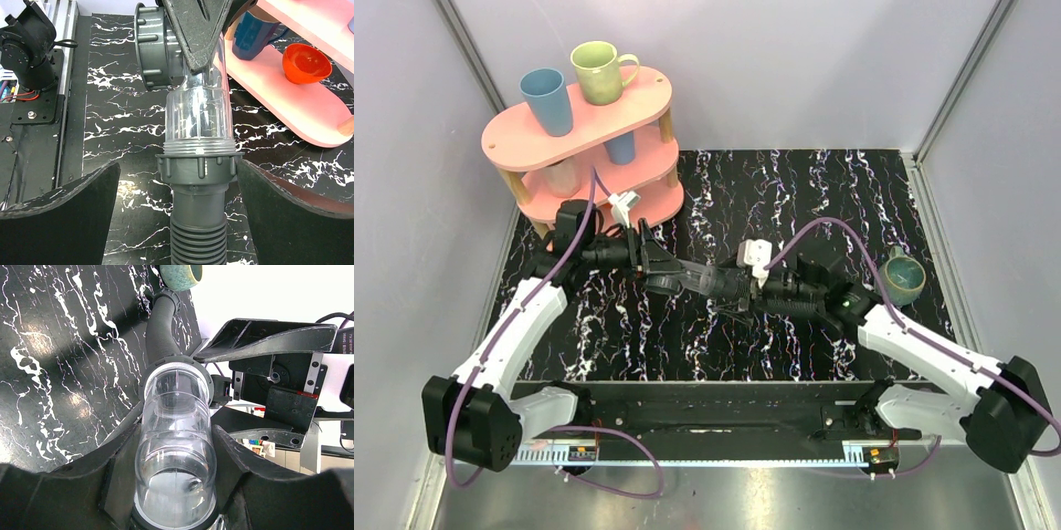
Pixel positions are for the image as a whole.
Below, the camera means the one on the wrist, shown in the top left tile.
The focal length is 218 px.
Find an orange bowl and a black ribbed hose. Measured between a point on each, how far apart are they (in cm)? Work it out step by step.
Orange bowl: at (305, 63), depth: about 51.6 cm
Black ribbed hose: at (199, 238), depth: about 15.1 cm
Difference in the image plane: about 38.0 cm
Depth difference = 51.6 - 15.1 = 36.5 cm
Total distance = sqrt(difference in the image plane^2 + depth difference^2) = sqrt(38.0^2 + 36.5^2) = 52.7 cm
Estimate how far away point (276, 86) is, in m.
0.511
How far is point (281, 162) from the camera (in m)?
0.439
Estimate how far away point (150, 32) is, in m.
0.154
